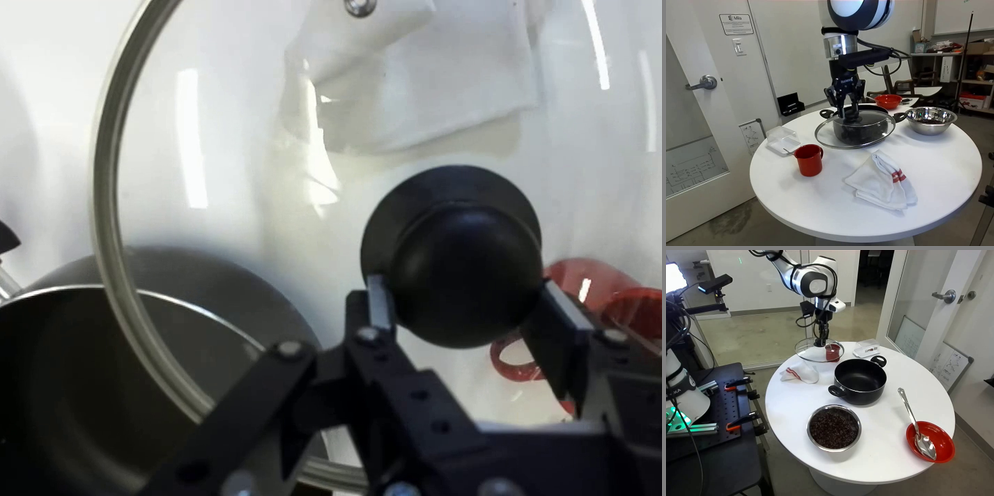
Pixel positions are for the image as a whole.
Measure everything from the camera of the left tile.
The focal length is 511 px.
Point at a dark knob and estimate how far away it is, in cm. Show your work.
Position in the image: (463, 268)
Edge pixels: (403, 182), (513, 329)
Apparent size = √((513 − 403)² + (329 − 182)²) = 184 px
Physical size ≈ 5.4 cm
Depth = focal length × physical size / apparent size = 511 × 5.4 / 184 = 15.0 cm
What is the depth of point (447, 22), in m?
0.315
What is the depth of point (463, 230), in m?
0.137
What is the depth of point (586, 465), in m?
0.089
